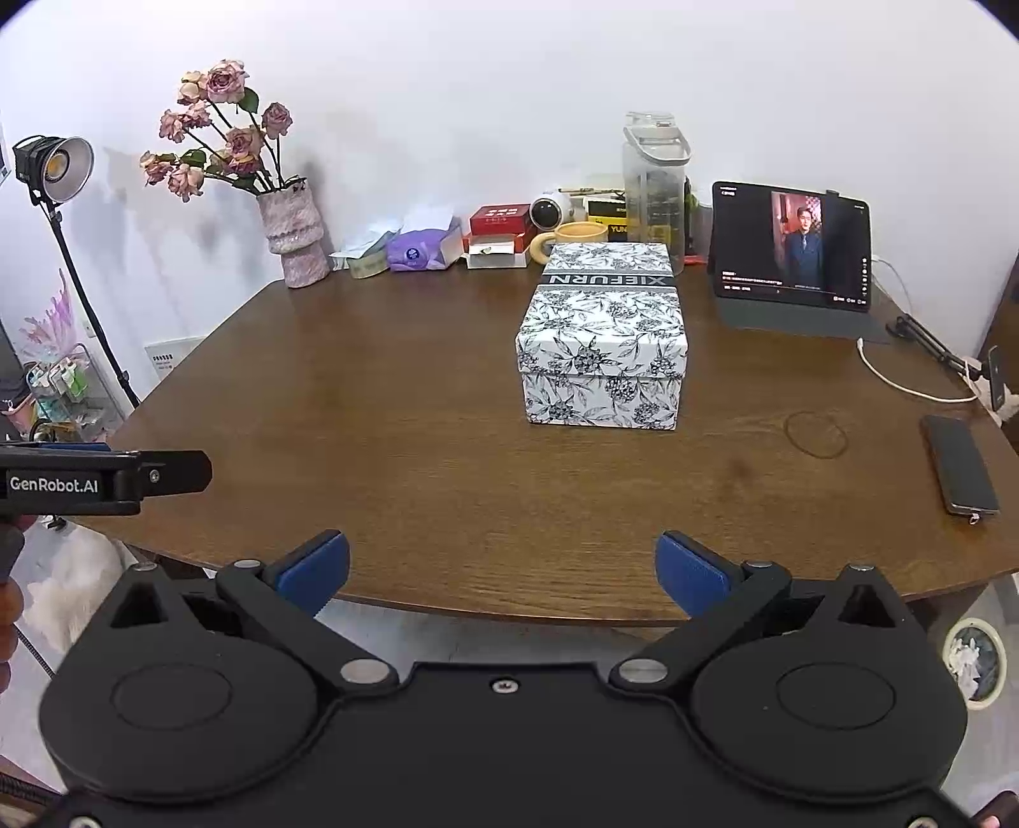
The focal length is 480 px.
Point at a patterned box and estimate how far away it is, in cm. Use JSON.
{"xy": [603, 337], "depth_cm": 41.6}
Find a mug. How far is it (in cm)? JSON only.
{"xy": [571, 228], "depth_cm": 80.9}
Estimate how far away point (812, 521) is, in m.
0.345
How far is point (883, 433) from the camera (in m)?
0.403
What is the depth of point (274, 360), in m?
0.707
